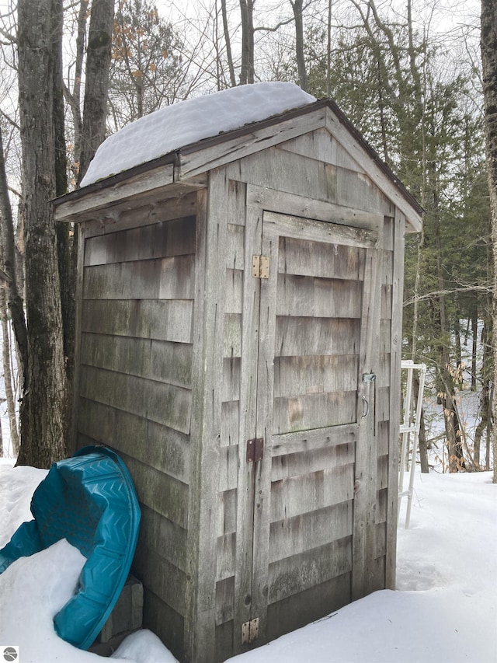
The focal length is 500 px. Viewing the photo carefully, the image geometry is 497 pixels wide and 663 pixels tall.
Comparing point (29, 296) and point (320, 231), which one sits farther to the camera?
point (29, 296)

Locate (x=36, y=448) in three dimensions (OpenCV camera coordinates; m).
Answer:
(-2.06, 1.13, 4.88)

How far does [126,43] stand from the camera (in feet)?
28.0

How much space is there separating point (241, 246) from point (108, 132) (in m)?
8.87

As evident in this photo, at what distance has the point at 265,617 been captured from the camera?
2.67 meters

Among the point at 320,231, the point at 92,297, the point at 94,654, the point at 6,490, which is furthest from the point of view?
the point at 6,490

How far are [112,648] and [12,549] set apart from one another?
2.92 ft

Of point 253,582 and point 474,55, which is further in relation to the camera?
point 474,55

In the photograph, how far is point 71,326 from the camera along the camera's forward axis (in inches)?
216

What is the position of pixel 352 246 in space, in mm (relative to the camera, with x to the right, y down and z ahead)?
(628, -514, 3020)

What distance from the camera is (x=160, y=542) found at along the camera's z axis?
267cm

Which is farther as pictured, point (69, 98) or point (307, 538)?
point (69, 98)

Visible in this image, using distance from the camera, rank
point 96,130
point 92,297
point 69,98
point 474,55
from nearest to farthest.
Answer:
point 92,297
point 96,130
point 69,98
point 474,55

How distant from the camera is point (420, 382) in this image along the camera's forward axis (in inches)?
172

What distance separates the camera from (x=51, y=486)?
290cm

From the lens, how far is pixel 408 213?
337cm

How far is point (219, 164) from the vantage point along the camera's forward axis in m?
2.33

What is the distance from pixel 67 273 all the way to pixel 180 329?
3464mm

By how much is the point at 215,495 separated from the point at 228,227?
51.2 inches

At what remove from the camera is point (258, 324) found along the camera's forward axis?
2.56m

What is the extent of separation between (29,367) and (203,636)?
3.36 m

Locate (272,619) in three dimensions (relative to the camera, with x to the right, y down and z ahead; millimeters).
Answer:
(132, 1553, 2713)

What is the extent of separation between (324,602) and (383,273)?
2048 millimetres
